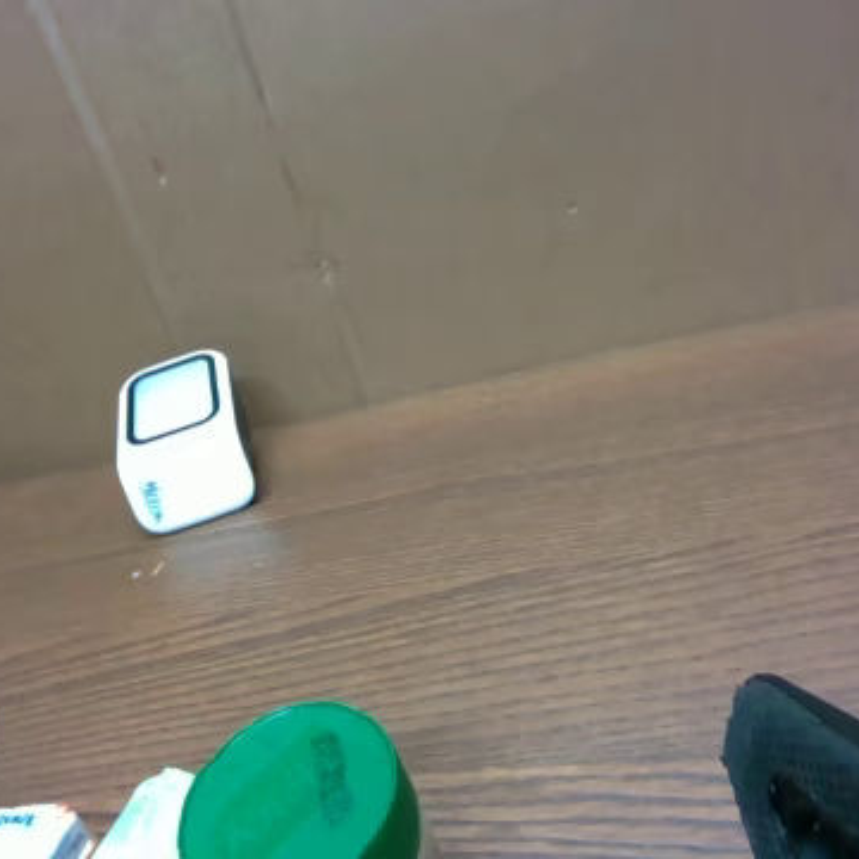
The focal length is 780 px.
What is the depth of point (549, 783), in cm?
29.1
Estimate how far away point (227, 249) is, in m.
0.62
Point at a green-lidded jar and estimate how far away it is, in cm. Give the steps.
Pixel: (301, 795)
Edges: (196, 780), (409, 780)
Apparent size = 409 - 196 = 213 px
Physical size ≈ 6.5 cm
Distance from the camera = focal length * physical size / apparent size = 780 * 6.5 / 213 = 23.8 cm
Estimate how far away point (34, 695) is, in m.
0.44
